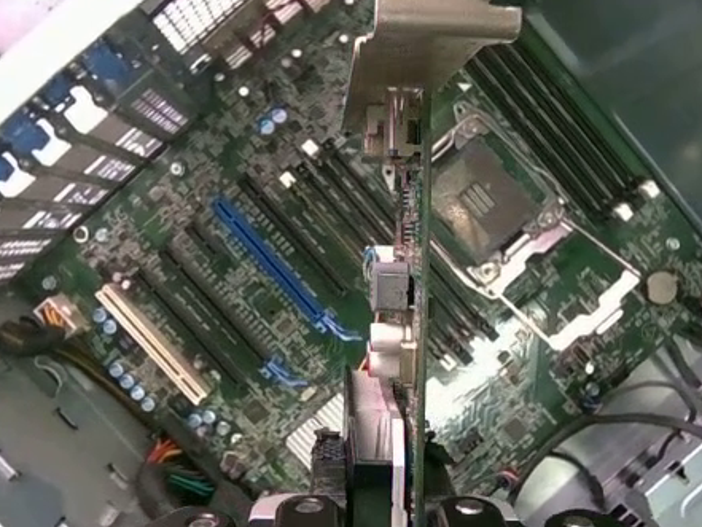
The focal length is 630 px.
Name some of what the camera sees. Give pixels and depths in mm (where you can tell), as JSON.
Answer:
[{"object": "processor socket", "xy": [484, 195], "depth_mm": 371}, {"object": "gpu", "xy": [392, 306]}, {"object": "motherboard", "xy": [239, 228], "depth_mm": 357}]

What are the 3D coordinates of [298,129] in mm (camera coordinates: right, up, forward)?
(-31, 78, 366)

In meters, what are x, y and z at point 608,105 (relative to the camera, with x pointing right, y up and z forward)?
(0.151, 0.092, 0.366)

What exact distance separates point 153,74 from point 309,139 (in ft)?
0.406

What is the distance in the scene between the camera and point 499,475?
376 mm

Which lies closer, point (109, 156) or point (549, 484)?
point (109, 156)

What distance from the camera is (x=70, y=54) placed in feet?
0.698

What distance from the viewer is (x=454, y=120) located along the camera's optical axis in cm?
36.9

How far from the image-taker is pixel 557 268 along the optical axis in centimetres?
37.7

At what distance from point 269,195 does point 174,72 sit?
0.279 feet

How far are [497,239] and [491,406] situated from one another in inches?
3.98

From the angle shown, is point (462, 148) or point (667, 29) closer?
point (667, 29)

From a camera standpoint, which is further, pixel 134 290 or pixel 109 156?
pixel 134 290

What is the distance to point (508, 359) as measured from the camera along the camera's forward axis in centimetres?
37.8

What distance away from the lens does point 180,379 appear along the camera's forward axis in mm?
357

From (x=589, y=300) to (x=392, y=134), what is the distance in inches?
11.05

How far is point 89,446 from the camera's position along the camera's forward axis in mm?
312

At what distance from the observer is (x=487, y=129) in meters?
0.370
